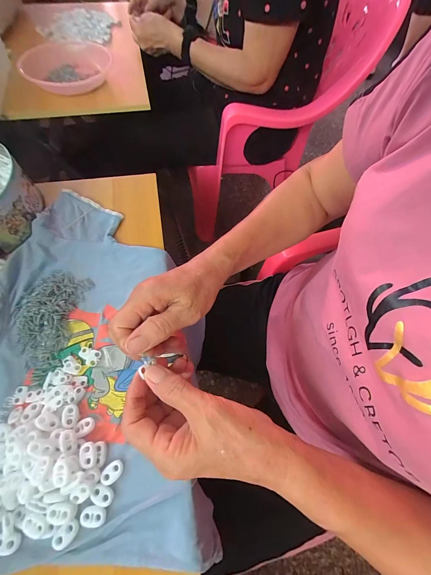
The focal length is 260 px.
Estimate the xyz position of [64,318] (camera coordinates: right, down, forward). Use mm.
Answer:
(-190, 39, 325)

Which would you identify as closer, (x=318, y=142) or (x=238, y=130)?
(x=238, y=130)

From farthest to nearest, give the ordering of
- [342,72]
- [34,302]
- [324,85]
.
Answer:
1. [324,85]
2. [342,72]
3. [34,302]

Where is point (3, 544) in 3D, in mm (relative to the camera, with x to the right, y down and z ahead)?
(-184, 223, 225)

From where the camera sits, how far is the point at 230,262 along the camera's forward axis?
0.912 feet

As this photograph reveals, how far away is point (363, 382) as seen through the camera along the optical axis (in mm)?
206

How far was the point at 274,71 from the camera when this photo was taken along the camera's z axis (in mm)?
596

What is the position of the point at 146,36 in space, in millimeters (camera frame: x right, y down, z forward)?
(-170, -622, 641)

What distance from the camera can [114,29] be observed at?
744 millimetres

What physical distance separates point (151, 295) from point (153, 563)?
234 millimetres

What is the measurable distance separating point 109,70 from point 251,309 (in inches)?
24.92

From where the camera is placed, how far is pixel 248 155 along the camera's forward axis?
30.43 inches

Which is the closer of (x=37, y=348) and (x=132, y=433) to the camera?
(x=132, y=433)

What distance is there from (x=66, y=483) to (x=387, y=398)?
28.1 centimetres

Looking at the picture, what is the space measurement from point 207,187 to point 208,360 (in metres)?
0.594

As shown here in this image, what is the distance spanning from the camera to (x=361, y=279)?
7.78 inches

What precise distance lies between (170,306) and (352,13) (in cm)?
90.8

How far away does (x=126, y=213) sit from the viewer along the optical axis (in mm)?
515

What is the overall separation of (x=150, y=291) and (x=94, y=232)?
21.9 centimetres

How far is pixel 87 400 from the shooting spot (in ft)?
0.936

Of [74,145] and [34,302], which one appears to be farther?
[74,145]

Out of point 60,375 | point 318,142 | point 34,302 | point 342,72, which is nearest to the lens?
point 60,375

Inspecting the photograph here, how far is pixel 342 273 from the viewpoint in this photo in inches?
8.97
